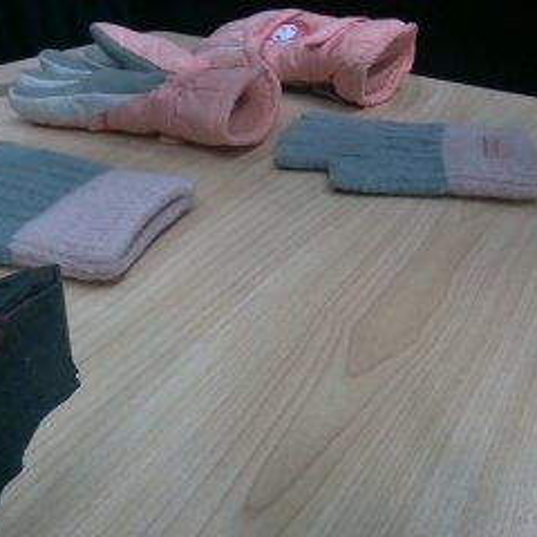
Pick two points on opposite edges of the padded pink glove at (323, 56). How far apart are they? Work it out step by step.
Real span ≈ 18.7 cm
Edge pixels: (201, 43), (410, 66)
Span in pixels = sqrt((410 - 201)^2 + (66 - 43)^2) = 210 px
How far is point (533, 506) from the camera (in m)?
0.131
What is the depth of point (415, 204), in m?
0.264
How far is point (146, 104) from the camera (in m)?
0.312
